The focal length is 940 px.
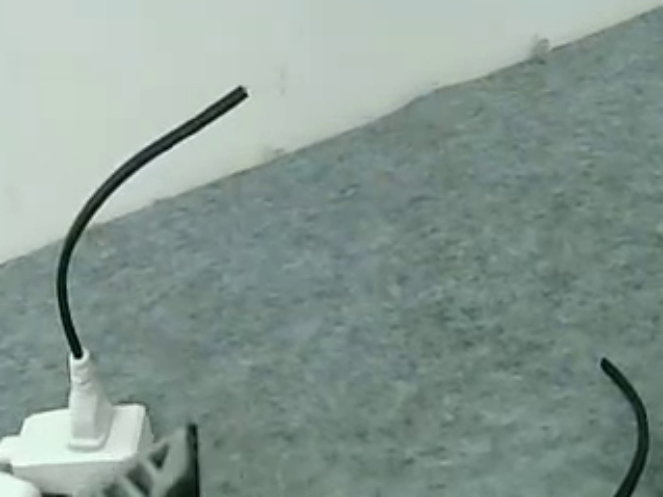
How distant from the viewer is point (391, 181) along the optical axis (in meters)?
0.49

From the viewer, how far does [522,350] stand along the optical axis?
369 mm

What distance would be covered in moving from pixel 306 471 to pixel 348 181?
19.5 centimetres

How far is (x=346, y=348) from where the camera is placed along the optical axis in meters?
0.39

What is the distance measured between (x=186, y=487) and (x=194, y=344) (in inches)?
12.02

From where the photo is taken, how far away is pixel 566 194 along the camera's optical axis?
44.7cm

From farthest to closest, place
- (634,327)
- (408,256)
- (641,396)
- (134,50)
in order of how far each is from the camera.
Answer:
1. (134,50)
2. (408,256)
3. (634,327)
4. (641,396)

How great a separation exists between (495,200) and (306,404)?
0.490 feet

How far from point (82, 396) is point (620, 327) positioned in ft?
0.68

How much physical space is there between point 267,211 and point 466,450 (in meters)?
0.20

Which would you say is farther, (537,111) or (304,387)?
(537,111)

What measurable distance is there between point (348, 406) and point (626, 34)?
12.55 inches

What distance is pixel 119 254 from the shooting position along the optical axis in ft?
1.59

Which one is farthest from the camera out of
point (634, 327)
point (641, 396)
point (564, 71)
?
point (564, 71)

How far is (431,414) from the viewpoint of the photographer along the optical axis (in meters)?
0.35

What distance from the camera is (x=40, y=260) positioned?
0.50 meters

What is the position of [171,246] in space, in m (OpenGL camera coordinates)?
(-0.083, 0.001, -0.481)

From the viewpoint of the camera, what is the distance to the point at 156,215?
1.668ft

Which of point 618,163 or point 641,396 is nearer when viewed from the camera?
point 641,396

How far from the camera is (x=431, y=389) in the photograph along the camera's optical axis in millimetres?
361

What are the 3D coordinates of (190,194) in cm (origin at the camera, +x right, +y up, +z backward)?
(-7.9, 3.0, -51.9)

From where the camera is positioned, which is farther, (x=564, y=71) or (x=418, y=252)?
(x=564, y=71)

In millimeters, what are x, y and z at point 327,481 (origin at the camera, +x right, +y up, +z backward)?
(-1, -84, -334)
